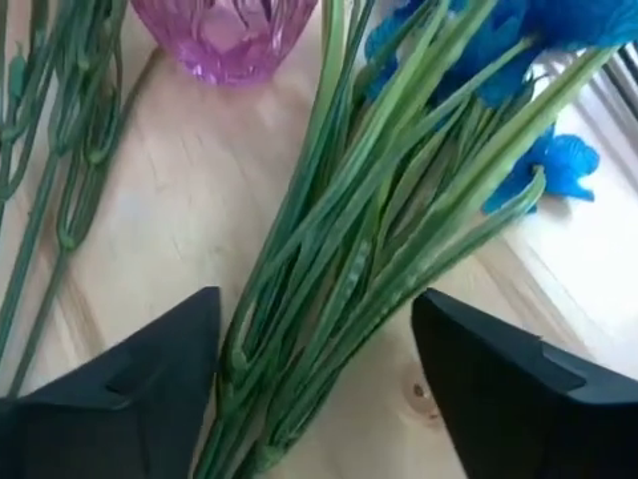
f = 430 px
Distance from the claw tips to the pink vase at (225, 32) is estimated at 0.085 m.
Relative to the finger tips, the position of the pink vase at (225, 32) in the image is higher.
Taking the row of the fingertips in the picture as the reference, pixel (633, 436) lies below it.
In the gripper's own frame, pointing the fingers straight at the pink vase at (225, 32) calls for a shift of 0.029 m left and 0.067 m up.
